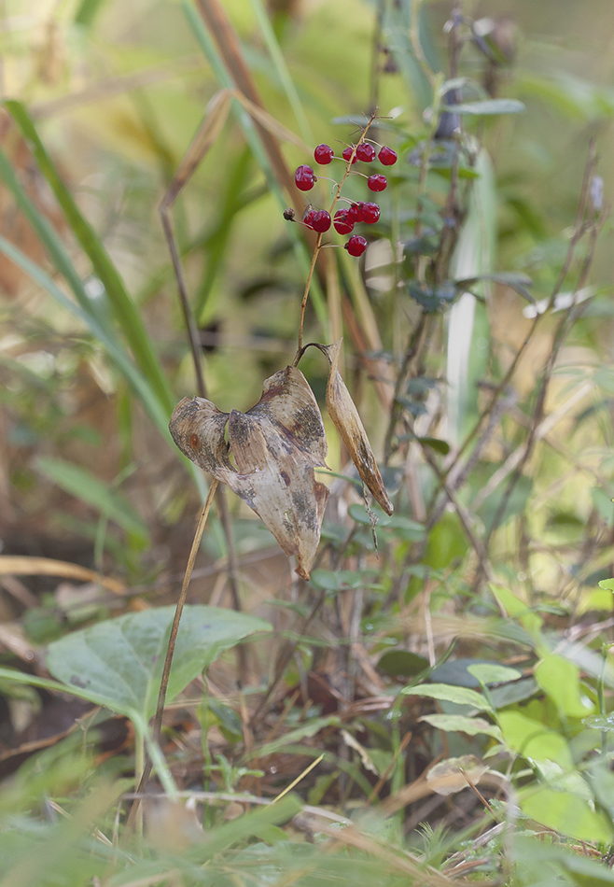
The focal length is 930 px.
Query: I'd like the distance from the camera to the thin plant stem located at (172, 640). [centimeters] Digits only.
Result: 20.7
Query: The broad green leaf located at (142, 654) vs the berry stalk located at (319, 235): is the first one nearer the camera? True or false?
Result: False.
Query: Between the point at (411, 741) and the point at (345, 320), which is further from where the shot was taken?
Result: point at (345, 320)
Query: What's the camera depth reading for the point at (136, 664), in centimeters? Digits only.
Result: 25.3
